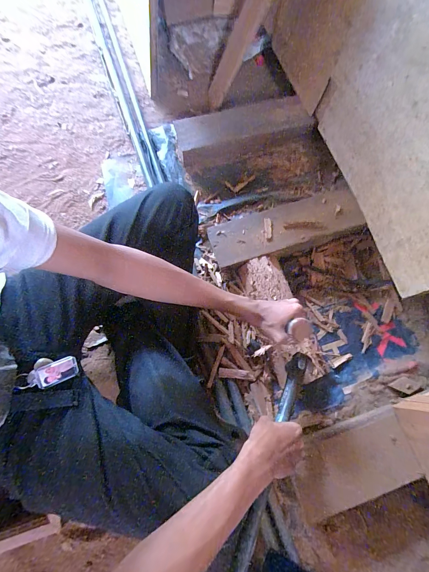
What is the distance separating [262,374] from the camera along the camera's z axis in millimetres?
610

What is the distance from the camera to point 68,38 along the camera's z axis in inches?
40.87

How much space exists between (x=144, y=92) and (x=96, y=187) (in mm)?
436

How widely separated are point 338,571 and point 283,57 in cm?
132.1

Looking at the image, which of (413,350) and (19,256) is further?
(413,350)

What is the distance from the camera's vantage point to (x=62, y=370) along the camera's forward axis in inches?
16.75

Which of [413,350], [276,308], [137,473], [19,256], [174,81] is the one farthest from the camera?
[174,81]

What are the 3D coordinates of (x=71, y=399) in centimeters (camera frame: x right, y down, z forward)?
(-22.4, 17.8, 41.5)

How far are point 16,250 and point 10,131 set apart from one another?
941mm

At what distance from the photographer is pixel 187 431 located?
42.4 cm

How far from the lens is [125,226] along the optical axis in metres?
0.550

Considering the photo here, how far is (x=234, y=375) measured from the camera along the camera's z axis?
23.44 inches

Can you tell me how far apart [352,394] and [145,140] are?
925 millimetres

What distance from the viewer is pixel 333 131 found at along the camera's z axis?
2.293ft

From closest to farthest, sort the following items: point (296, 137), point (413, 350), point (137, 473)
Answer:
point (137, 473) < point (413, 350) < point (296, 137)

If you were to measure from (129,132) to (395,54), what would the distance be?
28.60 inches

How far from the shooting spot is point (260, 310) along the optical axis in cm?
49.1

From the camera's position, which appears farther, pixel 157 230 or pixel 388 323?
pixel 388 323

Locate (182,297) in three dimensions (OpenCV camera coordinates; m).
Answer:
(-0.054, 0.019, 0.443)

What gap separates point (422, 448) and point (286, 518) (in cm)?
28.9

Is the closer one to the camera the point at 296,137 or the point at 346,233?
the point at 346,233

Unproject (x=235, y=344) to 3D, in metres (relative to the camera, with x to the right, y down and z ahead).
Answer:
(0.047, 0.134, 0.610)

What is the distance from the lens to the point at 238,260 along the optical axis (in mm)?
657
